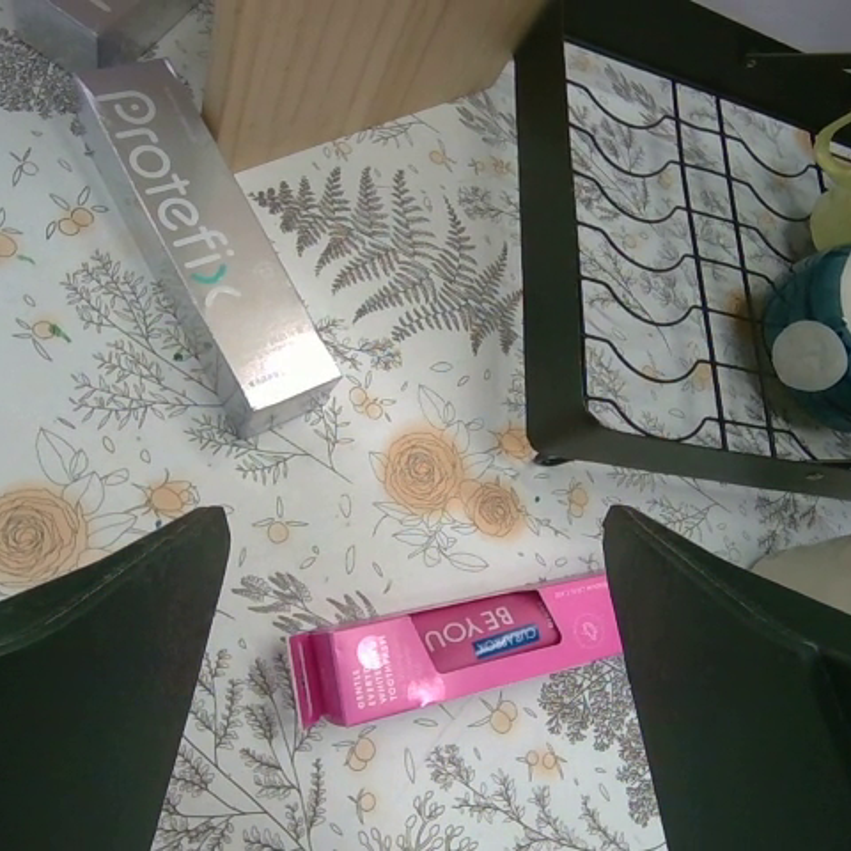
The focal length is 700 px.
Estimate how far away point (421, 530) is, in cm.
33.1
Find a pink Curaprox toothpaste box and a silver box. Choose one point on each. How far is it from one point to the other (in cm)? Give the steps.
Pink Curaprox toothpaste box: at (360, 672), depth ≈ 26.9 cm
Silver box: at (188, 213), depth ≈ 29.4 cm
Difference across the image ≈ 20.0 cm
Depth difference = 29.4 - 26.9 = 2.5 cm
Total distance = √(difference across the image² + depth difference²) = √(20.0² + 2.5²) = 20.2 cm
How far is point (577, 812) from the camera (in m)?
0.319
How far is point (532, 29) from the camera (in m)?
0.394
